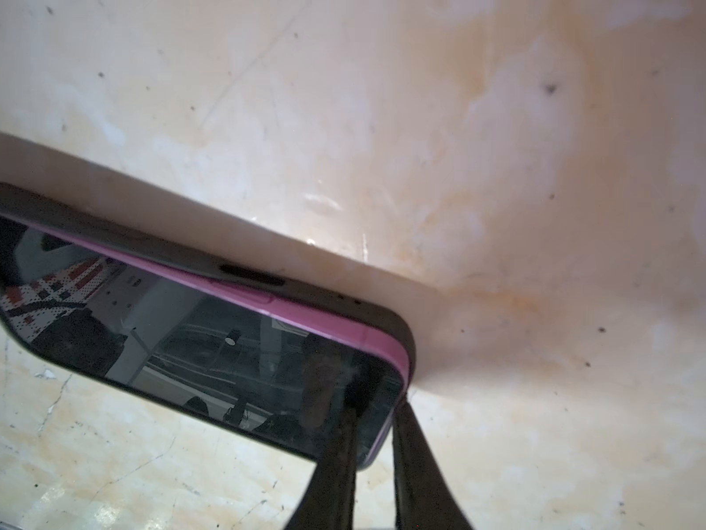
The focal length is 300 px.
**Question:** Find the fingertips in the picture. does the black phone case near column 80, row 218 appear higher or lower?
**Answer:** Higher

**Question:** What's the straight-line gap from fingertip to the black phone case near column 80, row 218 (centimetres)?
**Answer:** About 10.7 cm

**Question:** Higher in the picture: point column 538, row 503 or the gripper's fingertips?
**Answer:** The gripper's fingertips

